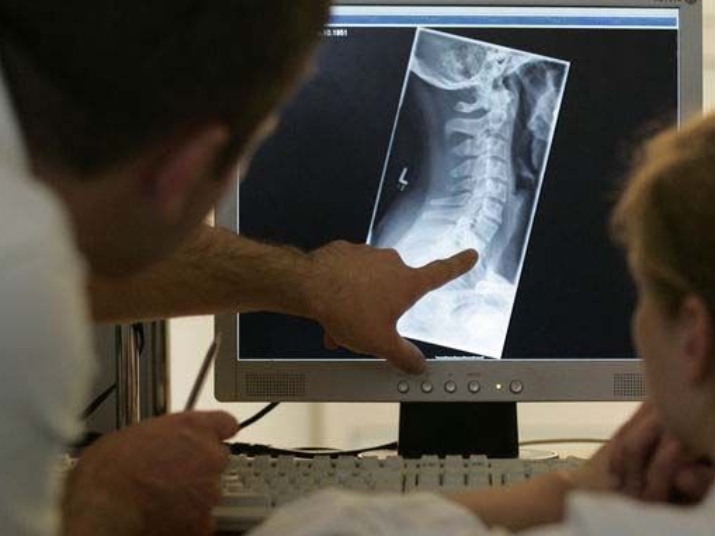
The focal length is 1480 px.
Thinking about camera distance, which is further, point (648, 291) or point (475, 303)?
point (475, 303)

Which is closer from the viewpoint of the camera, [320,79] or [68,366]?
[68,366]

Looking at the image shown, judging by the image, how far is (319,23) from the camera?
3.30ft

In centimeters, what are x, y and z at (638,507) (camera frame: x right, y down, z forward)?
(17, 15, 90)

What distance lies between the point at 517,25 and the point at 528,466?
52 cm

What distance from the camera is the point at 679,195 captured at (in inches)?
38.8

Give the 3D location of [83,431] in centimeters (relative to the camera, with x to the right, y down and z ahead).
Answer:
(-32, 19, 173)

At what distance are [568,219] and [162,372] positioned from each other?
20.0 inches

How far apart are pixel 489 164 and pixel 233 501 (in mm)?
513

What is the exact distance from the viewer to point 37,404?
2.60 ft

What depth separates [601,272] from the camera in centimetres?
166

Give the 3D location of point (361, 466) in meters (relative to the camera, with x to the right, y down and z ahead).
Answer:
(0.00, 0.19, 1.44)

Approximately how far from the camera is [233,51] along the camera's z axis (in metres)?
0.94

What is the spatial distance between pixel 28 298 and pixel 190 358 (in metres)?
2.72

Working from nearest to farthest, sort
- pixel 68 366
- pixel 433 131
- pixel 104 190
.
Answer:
pixel 68 366, pixel 104 190, pixel 433 131

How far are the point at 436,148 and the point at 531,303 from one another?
0.67 feet

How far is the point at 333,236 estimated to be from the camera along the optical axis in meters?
1.67

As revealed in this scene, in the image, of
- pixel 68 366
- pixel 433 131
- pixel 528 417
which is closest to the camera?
pixel 68 366

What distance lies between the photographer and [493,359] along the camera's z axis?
5.44ft

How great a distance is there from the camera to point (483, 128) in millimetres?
1651

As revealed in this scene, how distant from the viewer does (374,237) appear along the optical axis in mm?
1670

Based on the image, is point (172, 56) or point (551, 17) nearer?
point (172, 56)

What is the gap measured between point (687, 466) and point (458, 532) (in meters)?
0.29
